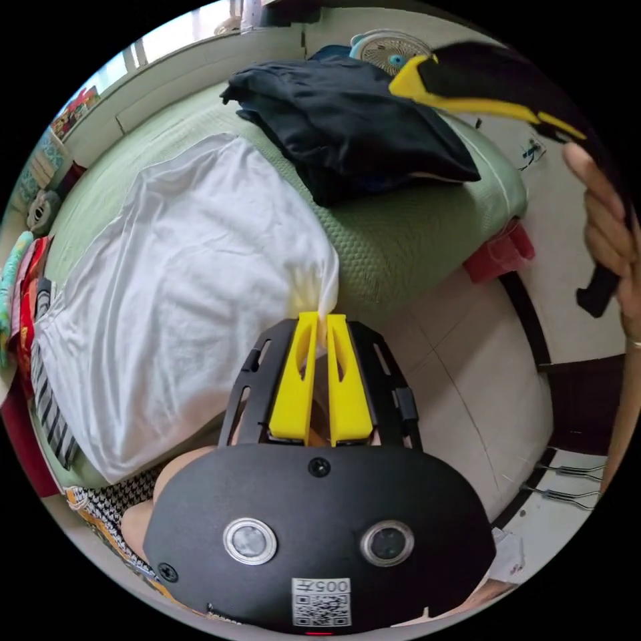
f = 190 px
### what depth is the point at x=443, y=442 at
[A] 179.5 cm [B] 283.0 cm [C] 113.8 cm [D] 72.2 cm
[D] 72.2 cm

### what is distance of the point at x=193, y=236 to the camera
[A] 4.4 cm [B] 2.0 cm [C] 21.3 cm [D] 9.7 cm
[C] 21.3 cm

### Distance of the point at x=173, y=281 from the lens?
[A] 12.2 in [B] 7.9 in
[B] 7.9 in

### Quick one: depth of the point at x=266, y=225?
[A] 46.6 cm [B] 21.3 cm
[B] 21.3 cm

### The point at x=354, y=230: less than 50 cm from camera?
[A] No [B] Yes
[B] Yes

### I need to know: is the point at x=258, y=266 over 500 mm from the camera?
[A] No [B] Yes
[A] No

